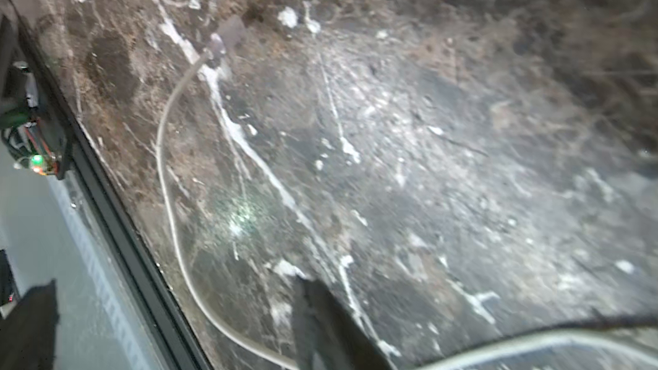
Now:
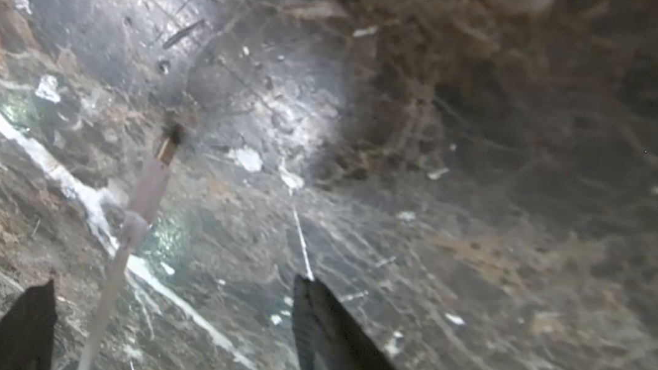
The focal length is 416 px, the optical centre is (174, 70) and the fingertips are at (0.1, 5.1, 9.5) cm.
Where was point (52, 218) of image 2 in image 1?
[192, 101]
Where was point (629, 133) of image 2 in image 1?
out of view
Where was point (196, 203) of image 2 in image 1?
[265, 63]
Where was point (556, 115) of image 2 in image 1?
out of view
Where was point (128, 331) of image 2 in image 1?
[232, 204]
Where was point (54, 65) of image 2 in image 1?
out of view
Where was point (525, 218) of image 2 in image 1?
[453, 12]
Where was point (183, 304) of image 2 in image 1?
[263, 164]
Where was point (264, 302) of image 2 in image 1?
[310, 147]
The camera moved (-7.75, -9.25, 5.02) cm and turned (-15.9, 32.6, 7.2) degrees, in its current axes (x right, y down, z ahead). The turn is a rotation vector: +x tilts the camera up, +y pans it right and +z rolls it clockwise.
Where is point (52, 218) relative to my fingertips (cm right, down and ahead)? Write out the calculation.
Same point in image 1: (192, 101)
Lens distortion: small
Corrected for the turn = (192, 101) rotated by (15.9, -32.6, -7.2) degrees = (-74, -9)
Parallax in y = -9 - 218 = -227 px
Pixels from centre = -9 - 70 = -79 px
Depth = (focal length · move down - pixels from centre · move ahead) / parallax = (416 · (-9.25) - (-79) · 5.02) / (-227) = (-3848 - (-396.58)) / (-227) = -3451.42 / (-227) = 15.2 cm
Right of the camera ≈ -4.5 cm
Down from the camera ≈ 5.0 cm
Offset = (right, down, depth) - fingertips = (-4.5, 5.0, 15.2) - (0.1, 5.1, 9.5) = (-4.6, -0.1, 5.7) cm
Between the fingers? no
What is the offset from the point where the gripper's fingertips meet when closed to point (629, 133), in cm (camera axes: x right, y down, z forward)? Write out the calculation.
Same point in image 1: out of view, so can't triangulate
Depth ≈ 7.9 cm
Right of the camera = (x - centre x) · depth / focal length = (629 - 174) · 7.9 / 416 = 8.6 cm
Down from the camera = (y - centre y) · depth / focal length = (133 - 70) · 7.9 / 416 = 1.2 cm
Offset = (right, down, depth) - fingertips = (8.6, 1.2, 7.9) - (0.1, 5.1, 9.5) = (8.5, -3.9, -1.6) cm
Between the fingers? no
